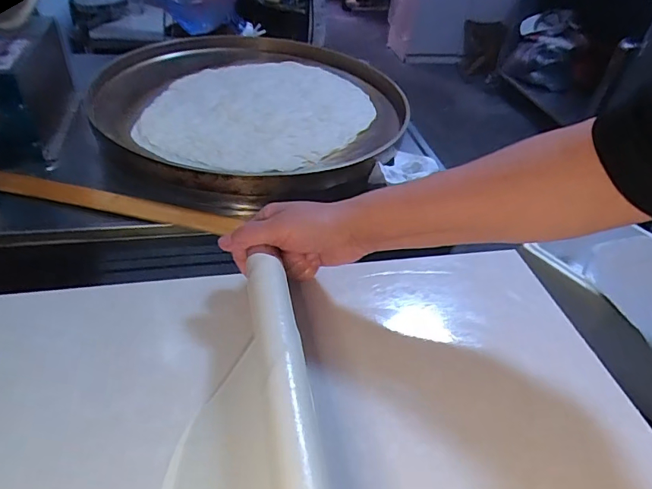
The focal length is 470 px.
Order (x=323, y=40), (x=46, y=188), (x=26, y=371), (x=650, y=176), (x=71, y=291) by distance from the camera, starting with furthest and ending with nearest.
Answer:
(x=323, y=40) → (x=46, y=188) → (x=71, y=291) → (x=26, y=371) → (x=650, y=176)

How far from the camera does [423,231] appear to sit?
0.406 metres

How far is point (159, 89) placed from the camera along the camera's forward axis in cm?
86.3

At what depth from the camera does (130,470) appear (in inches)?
12.62

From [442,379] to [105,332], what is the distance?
0.976ft

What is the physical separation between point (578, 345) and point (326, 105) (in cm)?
65.0

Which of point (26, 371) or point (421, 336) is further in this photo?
point (421, 336)

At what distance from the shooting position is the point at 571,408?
0.395 meters

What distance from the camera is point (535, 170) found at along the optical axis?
37.1 cm

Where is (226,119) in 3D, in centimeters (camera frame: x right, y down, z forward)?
(-17.7, -22.2, 83.0)

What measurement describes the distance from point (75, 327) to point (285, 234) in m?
0.199

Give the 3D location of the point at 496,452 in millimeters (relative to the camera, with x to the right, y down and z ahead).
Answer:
(132, 161, 361)

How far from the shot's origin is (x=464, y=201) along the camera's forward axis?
0.383 m

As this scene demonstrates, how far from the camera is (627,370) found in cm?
129.7

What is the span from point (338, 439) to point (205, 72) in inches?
31.55

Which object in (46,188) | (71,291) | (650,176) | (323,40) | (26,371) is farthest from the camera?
(323,40)

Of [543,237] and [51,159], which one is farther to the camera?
[51,159]

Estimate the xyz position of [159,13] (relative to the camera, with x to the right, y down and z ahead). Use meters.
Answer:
(-0.592, -0.820, 1.656)

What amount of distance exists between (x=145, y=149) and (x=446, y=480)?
2.074 ft

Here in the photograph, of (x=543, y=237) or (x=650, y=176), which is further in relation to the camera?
(x=543, y=237)

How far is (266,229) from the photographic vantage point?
40.4cm

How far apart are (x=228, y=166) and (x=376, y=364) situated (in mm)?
427

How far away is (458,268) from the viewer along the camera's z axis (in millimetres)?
514
